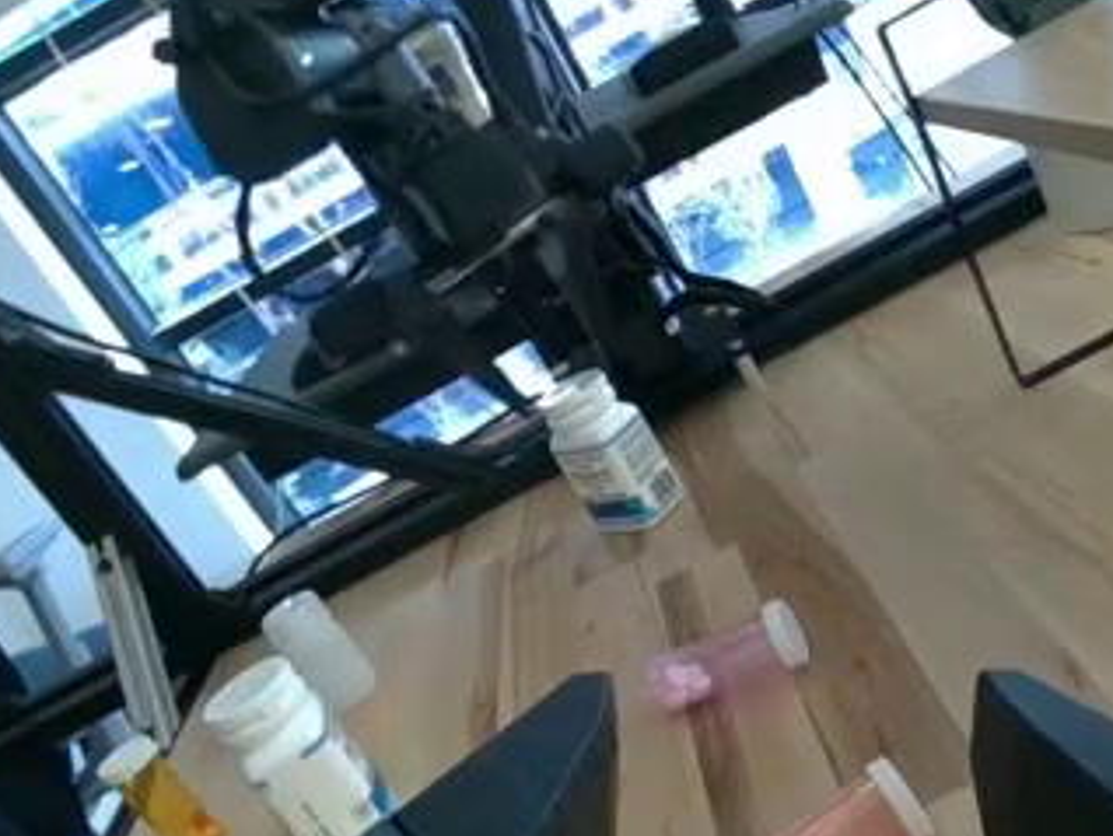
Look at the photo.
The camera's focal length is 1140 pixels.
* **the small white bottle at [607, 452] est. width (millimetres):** 50
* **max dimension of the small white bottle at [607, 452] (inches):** 3
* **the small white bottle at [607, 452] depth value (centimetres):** 59
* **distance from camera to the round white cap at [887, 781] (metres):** 0.34
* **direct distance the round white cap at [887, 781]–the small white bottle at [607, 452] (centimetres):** 30
